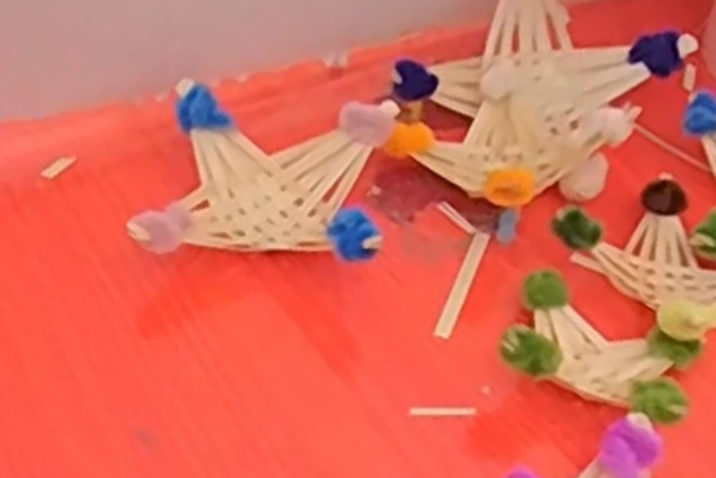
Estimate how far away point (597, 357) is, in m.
0.326
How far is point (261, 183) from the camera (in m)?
0.365
